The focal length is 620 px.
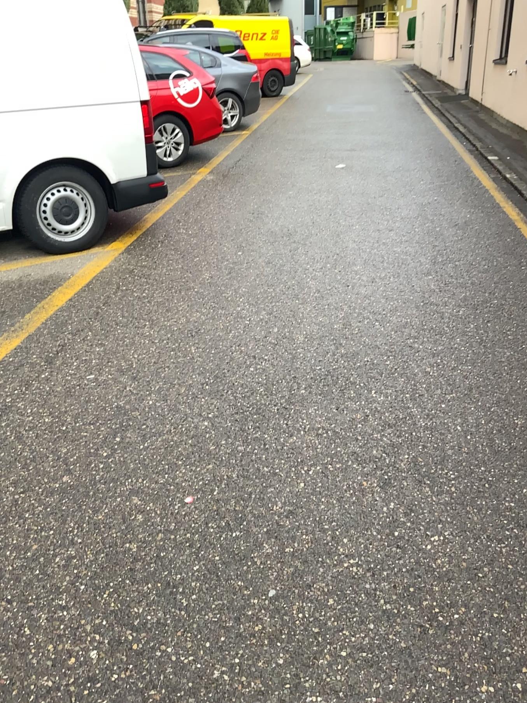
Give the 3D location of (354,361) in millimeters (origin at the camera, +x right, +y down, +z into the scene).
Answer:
(477, 52, 3240)

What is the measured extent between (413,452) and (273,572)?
0.86 metres

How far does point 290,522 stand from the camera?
2.17 meters

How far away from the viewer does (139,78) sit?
472 centimetres

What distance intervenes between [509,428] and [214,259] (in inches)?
103

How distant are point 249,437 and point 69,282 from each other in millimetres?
2250

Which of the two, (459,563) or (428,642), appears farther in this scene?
(459,563)

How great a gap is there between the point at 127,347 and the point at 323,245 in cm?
208

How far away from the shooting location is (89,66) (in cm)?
441

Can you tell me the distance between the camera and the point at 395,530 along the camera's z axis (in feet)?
6.96

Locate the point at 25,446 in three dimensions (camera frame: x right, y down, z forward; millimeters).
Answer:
(-983, 391, 2565)

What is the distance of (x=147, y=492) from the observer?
2310mm

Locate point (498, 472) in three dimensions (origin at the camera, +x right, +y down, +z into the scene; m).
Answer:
(0.90, 0.47, 2.40)

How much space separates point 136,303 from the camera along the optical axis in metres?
3.94

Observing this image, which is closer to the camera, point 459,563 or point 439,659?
point 439,659

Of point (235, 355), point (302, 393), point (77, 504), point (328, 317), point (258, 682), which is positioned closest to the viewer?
point (258, 682)

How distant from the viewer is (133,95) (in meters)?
4.69

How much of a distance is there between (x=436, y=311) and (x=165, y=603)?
257 cm

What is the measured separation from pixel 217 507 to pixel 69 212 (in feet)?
10.4

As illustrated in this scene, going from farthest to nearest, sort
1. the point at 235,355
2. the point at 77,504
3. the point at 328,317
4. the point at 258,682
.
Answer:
the point at 328,317, the point at 235,355, the point at 77,504, the point at 258,682

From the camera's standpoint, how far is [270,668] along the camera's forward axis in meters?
1.67

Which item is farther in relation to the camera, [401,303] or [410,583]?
[401,303]

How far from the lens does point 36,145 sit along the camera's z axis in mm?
4322
